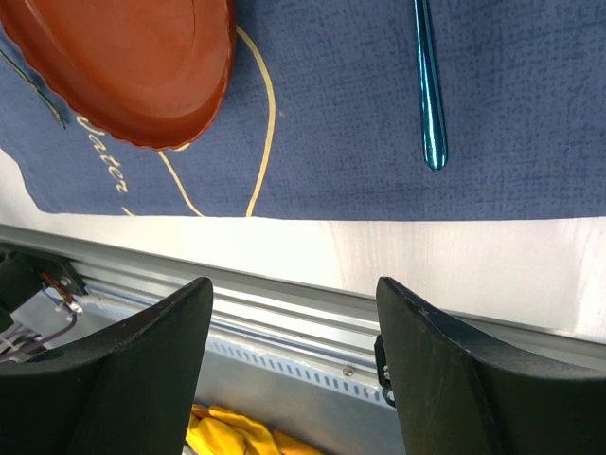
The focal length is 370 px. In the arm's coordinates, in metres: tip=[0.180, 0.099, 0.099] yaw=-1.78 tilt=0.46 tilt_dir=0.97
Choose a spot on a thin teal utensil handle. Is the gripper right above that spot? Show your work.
Thin teal utensil handle: at (432, 116)
Going straight down, the gripper lands at: (359, 175)
Gap right in the picture ≈ 0.032 m
Gap up in the picture ≈ 0.043 m
Picture right, in the arm's axes = (cos(yaw), sin(yaw)) = (cos(-1.78), sin(-1.78)) = (-0.208, -0.978)
Picture up, in the arm's axes = (-sin(yaw), cos(yaw)) = (0.978, -0.208)
Move = gap right · picture right + gap up · picture up = 0.032 · (-0.208, -0.978) + 0.043 · (0.978, -0.208) = (0.035, -0.040) m
Goal = tip + move = (0.180, 0.099) + (0.035, -0.040) = (0.215, 0.059) m
Length of the move = √(0.035² + (-0.040)²) = 0.053 m
Lined up (within 0.02 m)? 0.053 ≥ 0.02, so no
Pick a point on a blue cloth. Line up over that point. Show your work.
Blue cloth: at (523, 62)
Going straight down, the gripper lands at: (359, 175)
Gap right in the picture ≈ 0.061 m
Gap up in the picture ≈ 0.070 m
Picture right, in the arm's axes = (cos(yaw), sin(yaw)) = (cos(-1.78), sin(-1.78)) = (-0.208, -0.978)
Picture up, in the arm's axes = (-sin(yaw), cos(yaw)) = (0.978, -0.208)
Move = gap right · picture right + gap up · picture up = 0.061 · (-0.208, -0.978) + 0.070 · (0.978, -0.208) = (0.056, -0.074) m
Goal = tip + move = (0.180, 0.099) + (0.056, -0.074) = (0.236, 0.025) m
Length of the move = √(0.056² + (-0.074)²) = 0.093 m
Lined up already (within 0.02 m)? 0.093 ≥ 0.02, so no
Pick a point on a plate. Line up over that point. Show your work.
Plate: at (142, 66)
Going straight down, the gripper lands at: (359, 175)
Gap right in the picture ≈ -0.142 m
Gap up in the picture ≈ 0.041 m
Picture right, in the arm's axes = (cos(yaw), sin(yaw)) = (cos(-1.78), sin(-1.78)) = (-0.208, -0.978)
Picture up, in the arm's axes = (-sin(yaw), cos(yaw)) = (0.978, -0.208)
Move = gap right · picture right + gap up · picture up = -0.142 · (-0.208, -0.978) + 0.041 · (0.978, -0.208) = (0.070, 0.130) m
Goal = tip + move = (0.180, 0.099) + (0.070, 0.130) = (0.250, 0.229) m
Length of the move = √(0.070² + 0.130²) = 0.148 m
Lined up already (within 0.02 m)? 0.148 ≥ 0.02, so no
